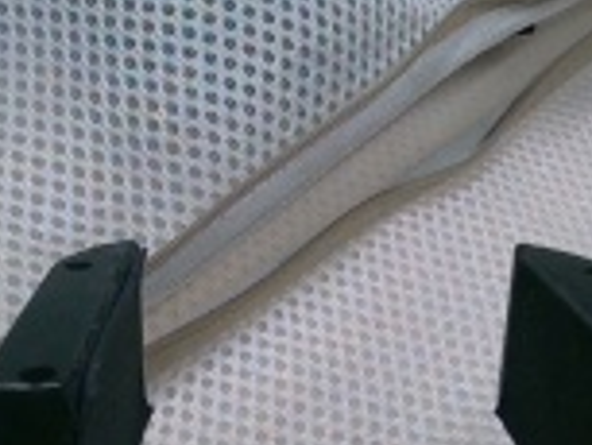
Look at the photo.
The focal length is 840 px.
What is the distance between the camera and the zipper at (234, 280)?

17.8 cm

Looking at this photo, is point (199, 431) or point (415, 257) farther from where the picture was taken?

point (415, 257)

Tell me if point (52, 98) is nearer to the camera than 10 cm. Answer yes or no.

no

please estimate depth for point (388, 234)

19.6 cm

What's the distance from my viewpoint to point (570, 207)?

21.5 cm

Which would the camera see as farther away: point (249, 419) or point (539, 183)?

point (539, 183)

